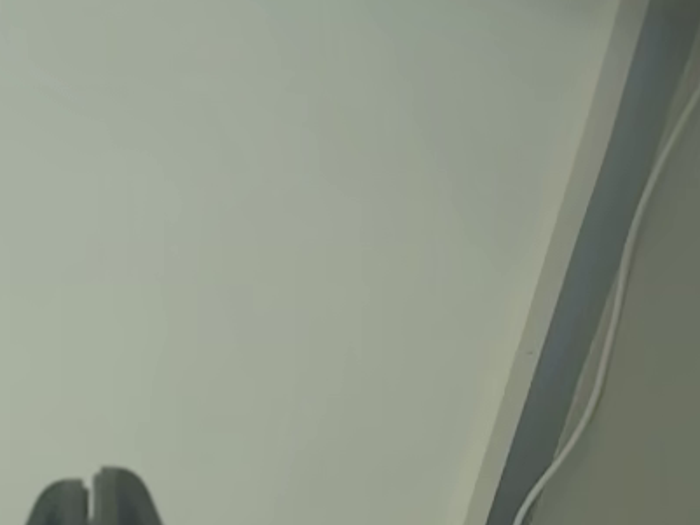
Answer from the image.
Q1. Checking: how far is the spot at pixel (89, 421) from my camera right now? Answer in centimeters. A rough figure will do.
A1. 67

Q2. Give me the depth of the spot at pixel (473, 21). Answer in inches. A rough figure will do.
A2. 27

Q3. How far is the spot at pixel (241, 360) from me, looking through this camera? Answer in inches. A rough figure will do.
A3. 28

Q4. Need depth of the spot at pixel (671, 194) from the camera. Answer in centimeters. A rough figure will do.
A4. 72

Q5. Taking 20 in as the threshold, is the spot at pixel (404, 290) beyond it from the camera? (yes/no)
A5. Yes

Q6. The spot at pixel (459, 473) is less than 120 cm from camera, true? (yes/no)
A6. Yes

